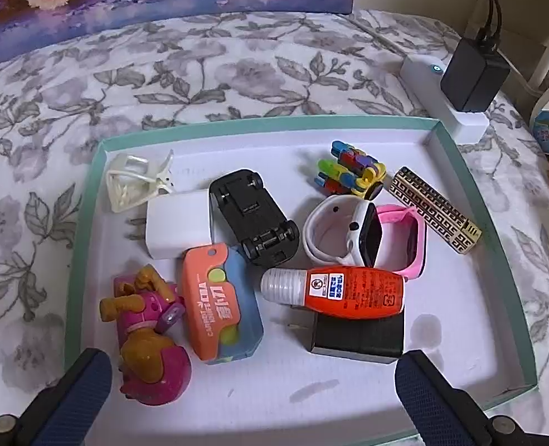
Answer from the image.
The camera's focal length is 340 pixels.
Range to pixel (302, 362)?
[1] 45 mm
[2] 73 mm
[3] 119 mm
[4] 193 mm
4
If you stretched a string from pixel (474, 330) straight to pixel (278, 161), how long would it be?
[1] 196 mm
[2] 91 mm
1
From this vantage point, how far off is pixel (278, 161)?
[1] 436 mm
[2] 270 mm
[3] 706 mm
[4] 167 mm
2
